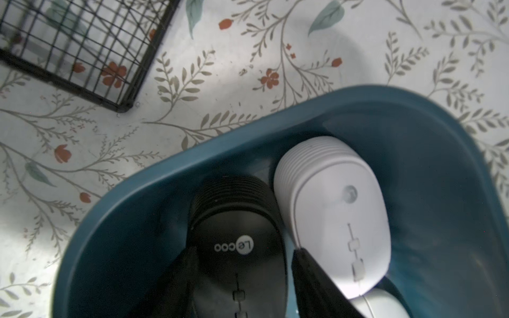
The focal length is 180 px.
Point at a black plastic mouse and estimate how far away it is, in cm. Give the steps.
Location: (236, 223)
Edge pixels: (197, 249), (284, 245)
Apparent span = √((284 - 197)² + (249 - 245)²) = 87 px
Physical span ≈ 4.2 cm
Distance = focal length × physical span / apparent span = 180 × 4.2 / 87 = 8.7 cm
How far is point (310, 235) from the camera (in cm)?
9.5
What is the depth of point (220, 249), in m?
0.084
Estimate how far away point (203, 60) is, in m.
0.125
